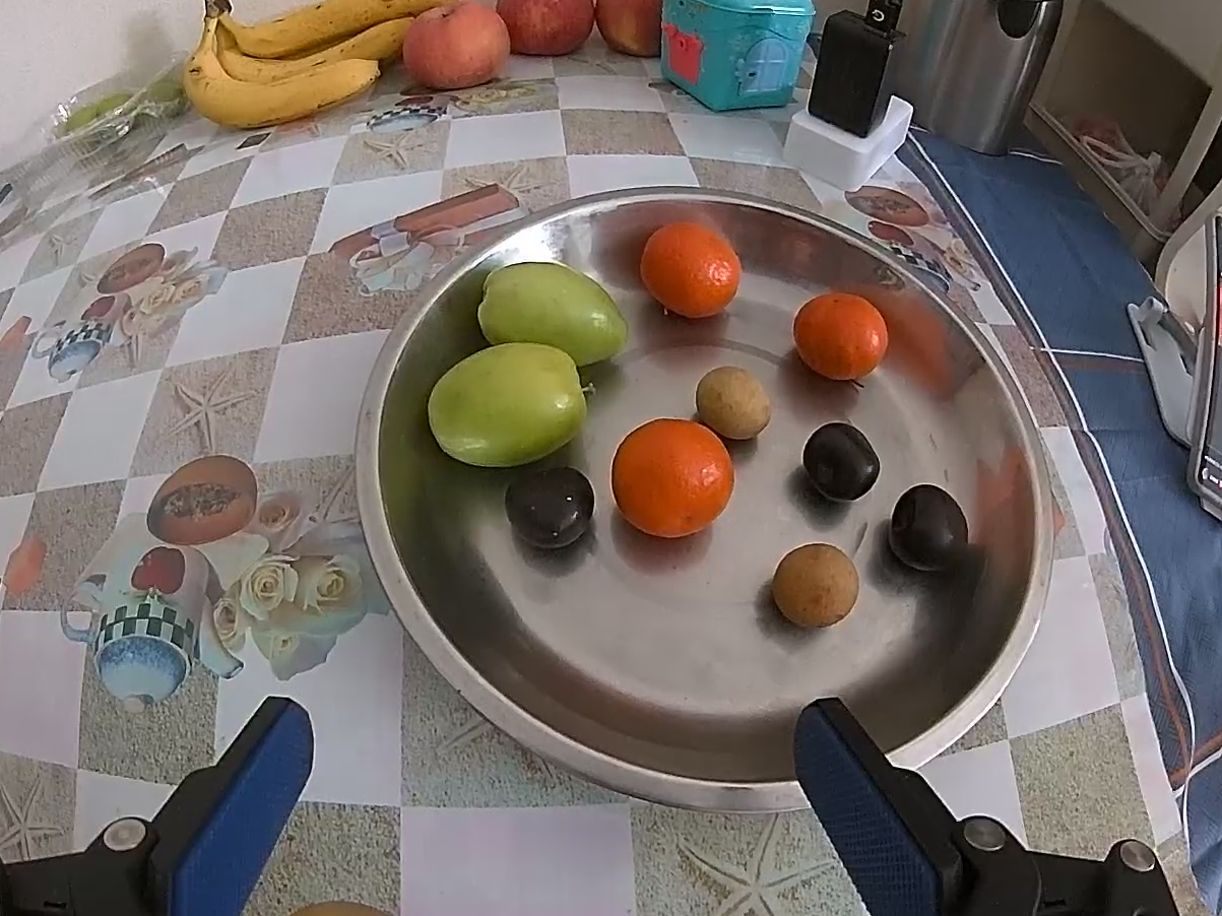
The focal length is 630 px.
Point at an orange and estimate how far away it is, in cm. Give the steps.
Location: (672, 468)
Endpoints: (611, 478), (732, 478)
Apparent size = 732 - 611 = 121 px
Actual size ≈ 3.6 cm
Depth = focal length · actual size / apparent size = 630 · 3.6 / 121 = 18.7 cm
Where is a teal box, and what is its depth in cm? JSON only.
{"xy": [734, 33], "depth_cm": 26.3}
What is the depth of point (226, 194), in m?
0.307
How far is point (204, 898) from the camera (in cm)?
6.3
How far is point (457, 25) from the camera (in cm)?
29.8
